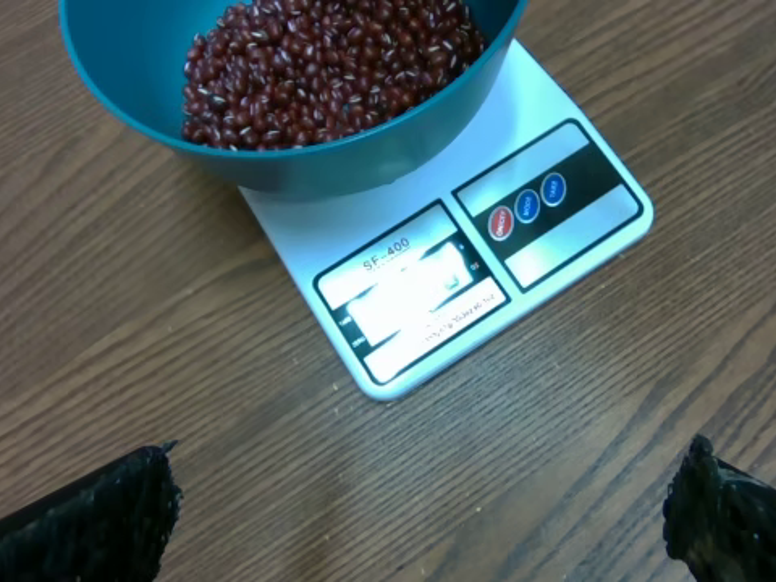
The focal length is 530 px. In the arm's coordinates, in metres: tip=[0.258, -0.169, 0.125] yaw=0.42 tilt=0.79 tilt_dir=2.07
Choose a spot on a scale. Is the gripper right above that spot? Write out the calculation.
Scale: at (447, 275)
Going straight down, the gripper lands at: (455, 477)
Offset right in the image ≈ -0.003 m
Offset up in the image ≈ 0.082 m
Image right, in the arm's axes = (cos(yaw), sin(yaw)) = (cos(0.42), sin(0.42)) = (0.913, 0.408)
Image up, in the arm's axes = (-sin(yaw), cos(yaw)) = (-0.408, 0.913)
Move = offset right × image right + offset up × image up = -0.003 × (0.913, 0.408) + 0.082 × (-0.408, 0.913) = (-0.036, 0.074) m
Goal = tip + move = (0.258, -0.169) + (-0.036, 0.074) = (0.222, -0.095) m
Distance to move = √((-0.036)² + 0.074²) = 0.082 m
Lined up (within 0.02 m)? 0.082 ≥ 0.02, so no
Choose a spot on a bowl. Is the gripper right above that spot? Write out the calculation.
Bowl: at (293, 154)
Going straight down, the gripper lands at: (455, 477)
Offset right in the image ≈ -0.042 m
Offset up in the image ≈ 0.089 m
Image right, in the arm's axes = (cos(yaw), sin(yaw)) = (cos(0.42), sin(0.42)) = (0.913, 0.408)
Image up, in the arm's axes = (-sin(yaw), cos(yaw)) = (-0.408, 0.913)
Move = offset right × image right + offset up × image up = -0.042 × (0.913, 0.408) + 0.089 × (-0.408, 0.913) = (-0.075, 0.064) m
Goal = tip + move = (0.258, -0.169) + (-0.075, 0.064) = (0.183, -0.105) m
Distance to move = √((-0.075)² + 0.064²) = 0.099 m
Lined up (within 0.02 m)? 0.099 ≥ 0.02, so no
